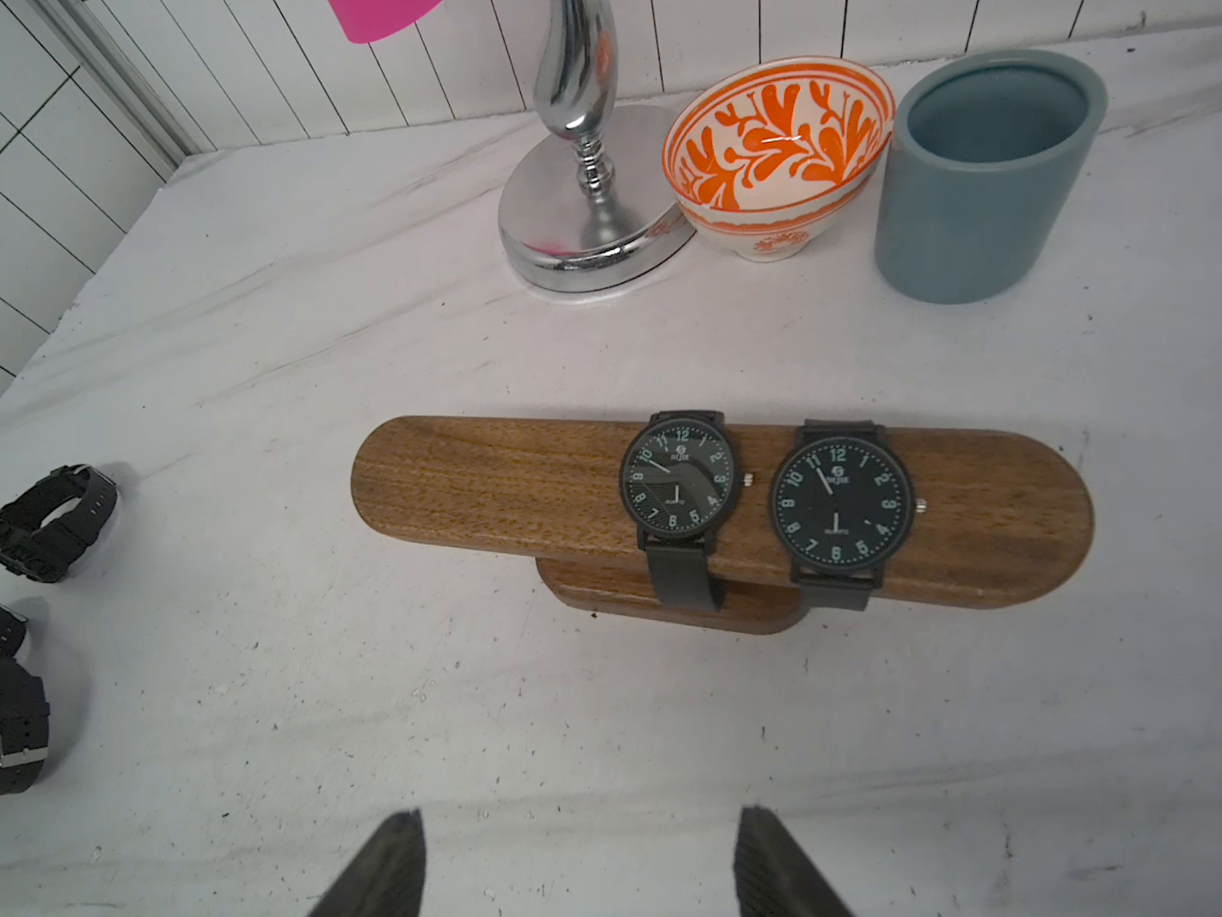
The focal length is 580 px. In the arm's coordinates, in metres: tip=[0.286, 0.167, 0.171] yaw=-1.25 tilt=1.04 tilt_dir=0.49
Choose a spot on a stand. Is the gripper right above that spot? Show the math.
Stand: at (515, 487)
Spot straight below the gripper: (690, 878)
Error right in the picture ≈ -0.045 m
Error up in the picture ≈ 0.118 m
Picture right, in the arm's axes = (cos(yaw), sin(yaw)) = (cos(-1.25), sin(-1.25)) = (0.315, -0.949)
Picture up, in the arm's axes = (-sin(yaw), cos(yaw)) = (0.949, 0.315)
Move = error right * picture right + error up * picture up = -0.045 * (0.315, -0.949) + 0.118 * (0.949, 0.315) = (0.098, 0.080) m
Target = tip + move = (0.286, 0.167) + (0.098, 0.080) = (0.384, 0.247) m
Length of the move = sqrt(0.098^2 + 0.080^2) = 0.127 m
Lined up (within 0.02 m)? 0.127 >= 0.02, so no
